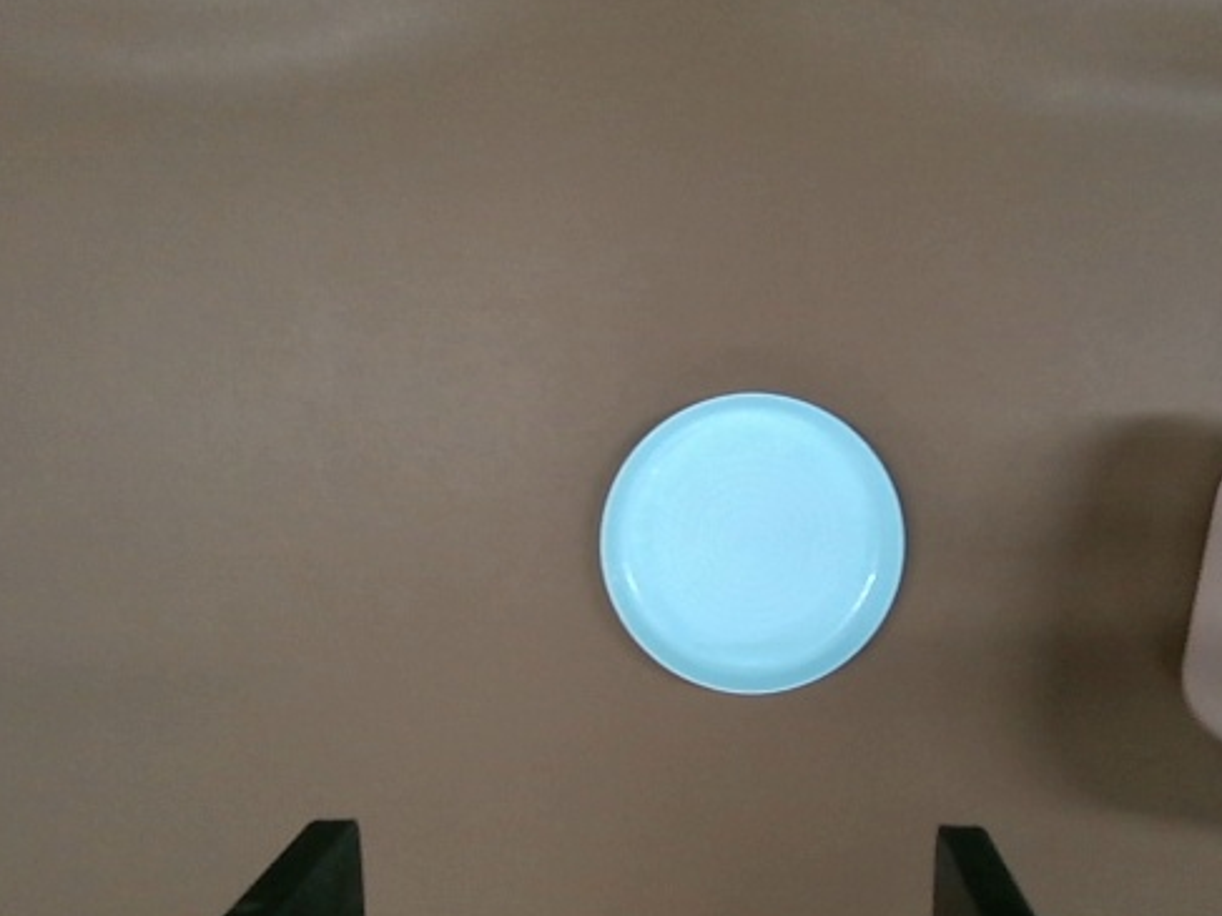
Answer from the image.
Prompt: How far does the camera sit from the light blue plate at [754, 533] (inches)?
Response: 24.1 in

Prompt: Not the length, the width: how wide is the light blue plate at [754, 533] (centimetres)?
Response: 18.7 cm

